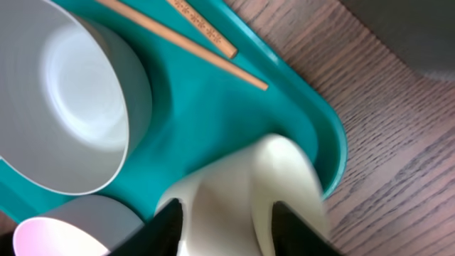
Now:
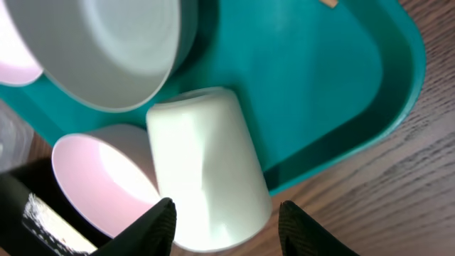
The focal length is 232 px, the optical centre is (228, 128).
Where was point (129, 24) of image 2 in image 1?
[92, 107]
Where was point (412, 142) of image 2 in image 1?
[357, 194]
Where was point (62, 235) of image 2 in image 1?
out of view
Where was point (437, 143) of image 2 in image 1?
[377, 193]
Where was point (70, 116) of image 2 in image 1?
[38, 190]
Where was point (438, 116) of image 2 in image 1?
[371, 171]
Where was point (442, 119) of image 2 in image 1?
[375, 173]
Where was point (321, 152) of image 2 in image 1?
hidden
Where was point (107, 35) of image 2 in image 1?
[73, 117]
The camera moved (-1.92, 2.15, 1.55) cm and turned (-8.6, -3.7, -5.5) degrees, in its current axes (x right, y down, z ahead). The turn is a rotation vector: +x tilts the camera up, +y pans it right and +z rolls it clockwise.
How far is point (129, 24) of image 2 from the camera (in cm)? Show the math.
In image 1: (92, 107)
Lens distortion: small
Without the rotation = (92, 107) rotated by (8.6, 3.7, 5.5) degrees = (112, 60)
Disparity in y = 60 - 24 = 36 px
Pixels from centre = 60 - 128 = -68 px
Depth = (focal length · move down - pixels from centre · move ahead) / disparity = (232 · 2.15 - (-68) · 1.55) / 36 = (498.8 - (-105.4)) / 36 = 604.2 / 36 = 16.8 cm
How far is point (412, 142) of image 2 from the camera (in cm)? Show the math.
In image 1: (357, 194)
Lens distortion: small
Without the rotation = (357, 194) rotated by (8.6, 3.7, 5.5) degrees = (367, 172)
Disparity in x = 367 - 412 = -45 px
Pixels from centre = 367 - 228 = 139 px
Depth = (focal length · move right - pixels from centre · move ahead) / disparity = (232 · (-1.92) - 139 · 1.55) / (-45) = (-445.44 - 215.45) / (-45) = -660.89 / (-45) = 14.7 cm
